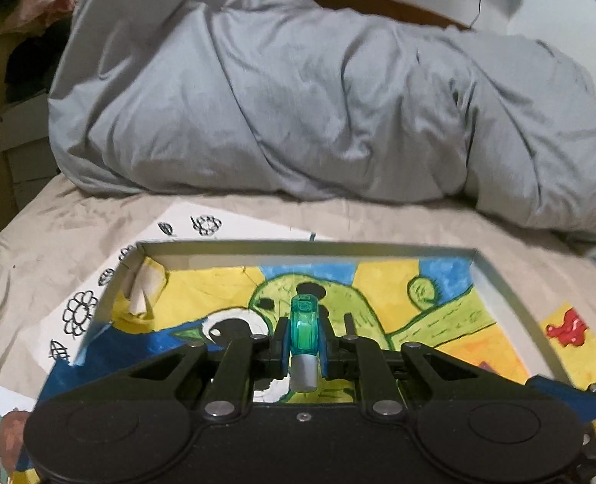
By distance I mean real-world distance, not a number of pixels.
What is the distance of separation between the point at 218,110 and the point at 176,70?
12.4 centimetres

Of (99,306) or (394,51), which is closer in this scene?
(99,306)

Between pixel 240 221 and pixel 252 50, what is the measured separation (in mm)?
290

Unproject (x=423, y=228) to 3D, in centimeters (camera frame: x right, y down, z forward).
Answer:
(17.3, -1.9, 37.0)

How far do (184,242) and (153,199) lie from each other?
0.178m

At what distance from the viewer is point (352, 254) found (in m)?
0.270

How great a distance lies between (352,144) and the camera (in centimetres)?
36.5

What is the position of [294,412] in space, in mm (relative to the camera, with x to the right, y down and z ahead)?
(-1, 37, 55)

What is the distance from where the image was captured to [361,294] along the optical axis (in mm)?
247

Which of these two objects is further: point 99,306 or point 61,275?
point 61,275

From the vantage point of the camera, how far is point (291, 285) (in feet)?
0.818

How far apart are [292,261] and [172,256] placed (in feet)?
0.368

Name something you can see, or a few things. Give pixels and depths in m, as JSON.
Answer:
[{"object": "beige sheet", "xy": [339, 219], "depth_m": 0.370}, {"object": "shallow grey-walled box lid", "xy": [301, 247], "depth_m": 0.262}, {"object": "crumpled grey duvet", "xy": [301, 107], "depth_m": 0.354}]

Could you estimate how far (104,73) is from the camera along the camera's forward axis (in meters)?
0.341

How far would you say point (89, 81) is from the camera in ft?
1.085

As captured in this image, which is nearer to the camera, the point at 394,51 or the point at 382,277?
the point at 382,277

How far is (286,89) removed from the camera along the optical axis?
13.86 inches

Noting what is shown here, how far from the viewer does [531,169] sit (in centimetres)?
30.8
